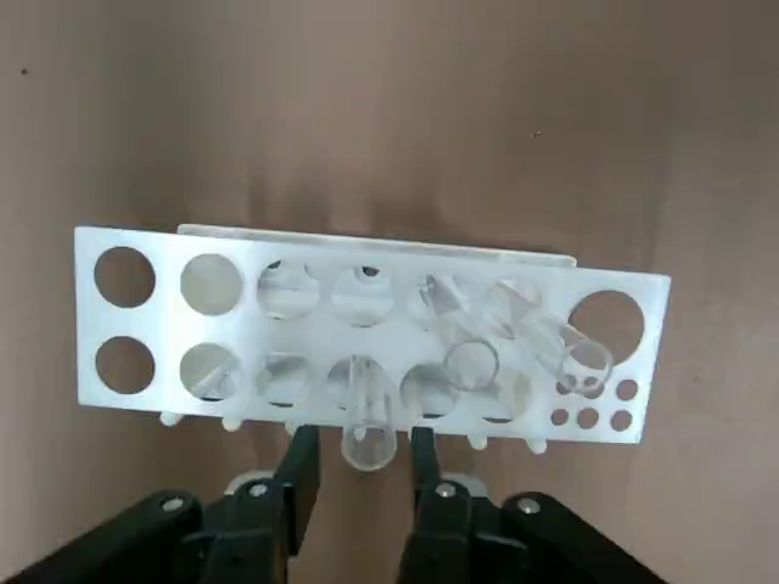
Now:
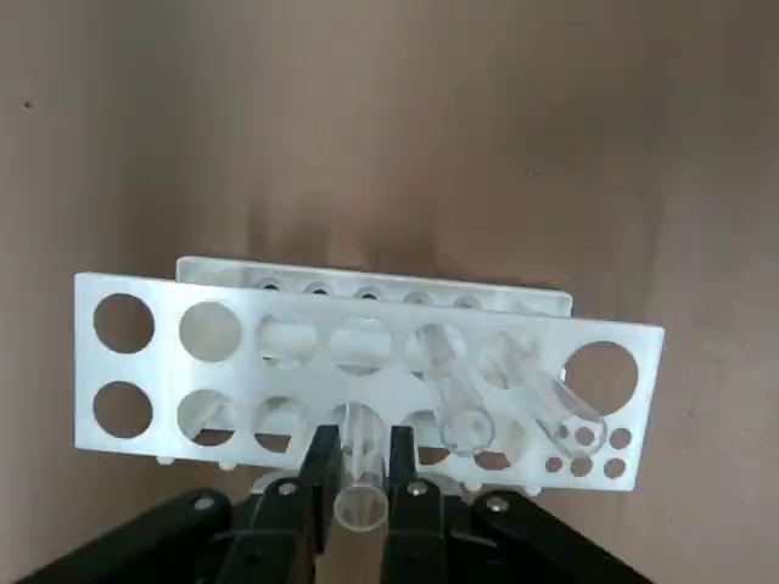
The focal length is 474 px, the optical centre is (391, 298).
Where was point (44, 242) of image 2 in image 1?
[45, 212]
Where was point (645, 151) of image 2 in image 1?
[648, 111]
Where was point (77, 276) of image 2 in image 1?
[77, 229]
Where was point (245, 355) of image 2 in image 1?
[246, 307]
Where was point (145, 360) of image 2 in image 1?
[146, 314]
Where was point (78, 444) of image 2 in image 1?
[82, 400]
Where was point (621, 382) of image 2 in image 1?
[626, 347]
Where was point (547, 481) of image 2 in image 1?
[552, 433]
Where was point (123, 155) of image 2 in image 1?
[122, 122]
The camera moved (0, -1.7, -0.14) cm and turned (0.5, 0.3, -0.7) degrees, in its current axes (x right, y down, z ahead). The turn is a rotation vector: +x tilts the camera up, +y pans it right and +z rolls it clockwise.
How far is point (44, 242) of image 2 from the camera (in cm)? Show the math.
Match in image 1: (45, 212)
Lens distortion: small
Corrected for the turn = (45, 212) rotated by (-0.5, -0.3, 0.7) degrees = (43, 212)
Shift in y = 212 − 242 = -30 px
Pixels from centre = 212 − 298 = -86 px
Depth = (focal length × move down − pixels from centre × move ahead) ÷ shift = (474 × (-1.7) − (-86) × (-0.14)) ÷ (-30) = (-805.8 − 12.04) ÷ (-30) = -817.84 ÷ (-30) = 27.3 cm
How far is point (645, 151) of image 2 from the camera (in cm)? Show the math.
Match in image 1: (648, 111)
Lens distortion: small
Corrected for the turn = (648, 111) rotated by (-0.5, -0.3, 0.7) degrees = (646, 119)
Shift in y = 119 − 151 = -32 px
Pixels from centre = 119 − 298 = -179 px
Depth = (focal length × move down − pixels from centre × move ahead) ÷ shift = (474 × (-1.7) − (-179) × (-0.14)) ÷ (-32) = (-805.8 − 25.06) ÷ (-32) = -830.86 ÷ (-32) = 26.0 cm
